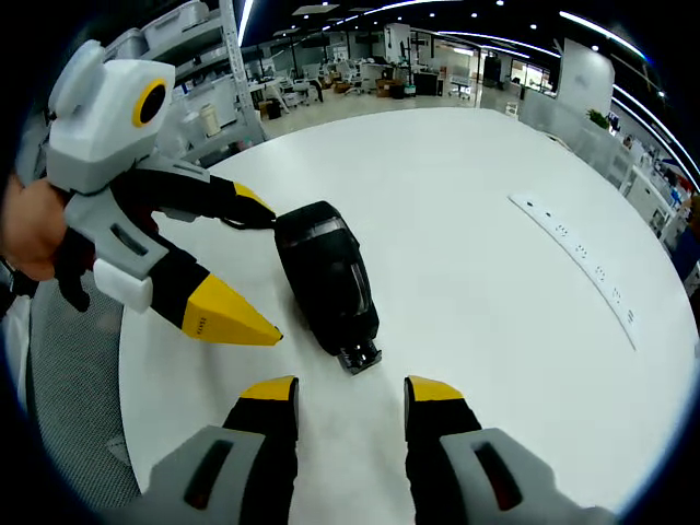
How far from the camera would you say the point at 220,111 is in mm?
761

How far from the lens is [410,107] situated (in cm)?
295.3

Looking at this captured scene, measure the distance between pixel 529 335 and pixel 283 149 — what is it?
499 millimetres

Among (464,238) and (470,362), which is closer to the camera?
(470,362)

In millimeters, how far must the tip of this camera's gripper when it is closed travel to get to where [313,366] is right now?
50

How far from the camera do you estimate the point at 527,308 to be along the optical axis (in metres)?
0.168

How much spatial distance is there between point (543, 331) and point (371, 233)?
0.652 ft

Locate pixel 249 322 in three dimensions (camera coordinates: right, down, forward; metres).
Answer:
(-0.047, 0.024, 0.096)

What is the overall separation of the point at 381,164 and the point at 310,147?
167mm

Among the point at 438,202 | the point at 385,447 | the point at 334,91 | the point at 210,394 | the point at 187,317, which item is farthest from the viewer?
the point at 334,91

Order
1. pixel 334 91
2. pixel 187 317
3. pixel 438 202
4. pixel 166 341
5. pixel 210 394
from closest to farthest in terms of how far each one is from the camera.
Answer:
pixel 187 317, pixel 210 394, pixel 166 341, pixel 438 202, pixel 334 91

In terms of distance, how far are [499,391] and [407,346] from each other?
0.274 feet

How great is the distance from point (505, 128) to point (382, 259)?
641 mm

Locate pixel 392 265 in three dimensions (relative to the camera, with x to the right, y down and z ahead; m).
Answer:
(0.035, -0.004, 0.211)

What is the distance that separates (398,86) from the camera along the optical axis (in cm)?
333.8

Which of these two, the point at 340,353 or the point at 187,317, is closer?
the point at 187,317

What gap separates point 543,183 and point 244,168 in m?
0.564

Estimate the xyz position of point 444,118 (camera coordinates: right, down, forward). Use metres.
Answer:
(0.244, -0.408, 0.494)

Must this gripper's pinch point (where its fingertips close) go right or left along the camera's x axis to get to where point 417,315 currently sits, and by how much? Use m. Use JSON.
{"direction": "right", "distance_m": 0.047}

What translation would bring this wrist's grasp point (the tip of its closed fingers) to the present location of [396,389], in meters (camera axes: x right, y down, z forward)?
(0.026, 0.022, 0.020)

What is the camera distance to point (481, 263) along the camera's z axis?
0.203 metres

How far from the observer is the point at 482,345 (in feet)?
0.513

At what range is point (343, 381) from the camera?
15.3cm

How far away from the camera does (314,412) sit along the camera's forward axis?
13.9 centimetres

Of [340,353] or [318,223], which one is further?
[340,353]

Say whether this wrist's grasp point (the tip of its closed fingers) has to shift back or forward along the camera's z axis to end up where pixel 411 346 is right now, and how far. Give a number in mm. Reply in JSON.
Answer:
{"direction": "forward", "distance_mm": 39}

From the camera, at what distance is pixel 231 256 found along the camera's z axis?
0.240 metres
